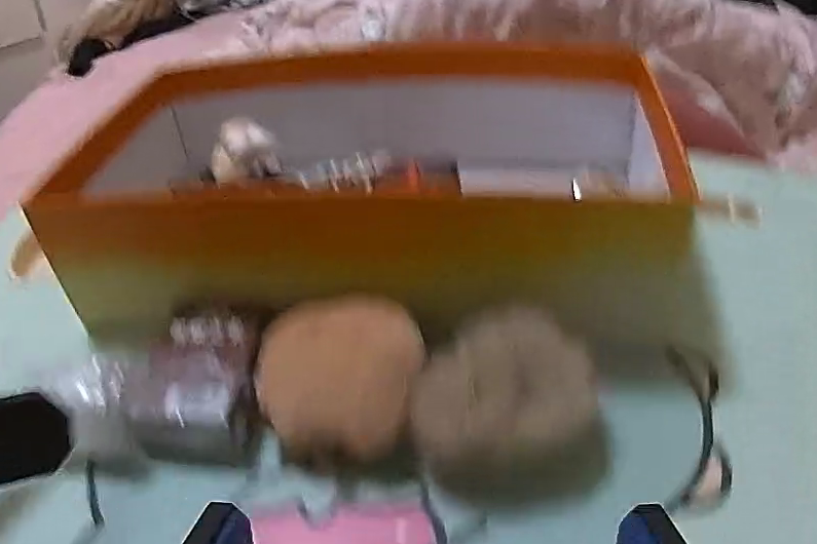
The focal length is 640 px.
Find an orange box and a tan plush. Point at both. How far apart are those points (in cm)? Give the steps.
Orange box: at (522, 119), depth ~ 28.6 cm
Tan plush: at (339, 364), depth ~ 18.1 cm
Offset in the image plane ~ 13.5 cm
Depth offset = 28.6 - 18.1 = 10.5 cm
Distance = sqrt(offset in the image plane**2 + depth offset**2) = sqrt(13.5**2 + 10.5**2) = 17.1 cm
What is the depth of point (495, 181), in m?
0.29
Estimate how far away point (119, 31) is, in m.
1.20
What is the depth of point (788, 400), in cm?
19.5
